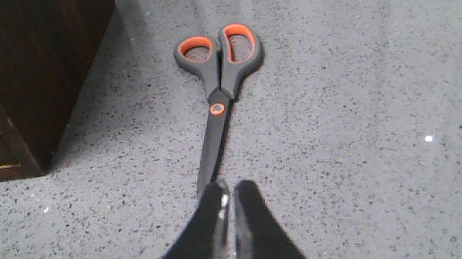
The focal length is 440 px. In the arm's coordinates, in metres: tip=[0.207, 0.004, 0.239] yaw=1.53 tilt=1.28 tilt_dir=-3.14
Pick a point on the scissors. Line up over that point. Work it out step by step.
Scissors: pixel (221, 72)
Going straight down, the gripper lands: below the picture
Gap right in the picture ≈ -0.022 m
Gap up in the picture ≈ 0.229 m
Picture right, in the arm's axes = (cos(yaw), sin(yaw)) = (cos(1.53), sin(1.53)) = (0.041, 0.999)
Picture up, in the arm's axes = (-sin(yaw), cos(yaw)) = (-0.999, 0.041)
Move = gap right · picture right + gap up · picture up = -0.022 · (0.041, 0.999) + 0.229 · (-0.999, 0.041) = (-0.230, -0.013) m
Goal = tip + move = (0.207, 0.004) + (-0.230, -0.013) = (-0.023, -0.009) m
Length of the move = √((-0.230)² + (-0.013)²) = 0.230 m
Lined up to begin with (within 0.02 m)? 0.230 ≥ 0.02, so no
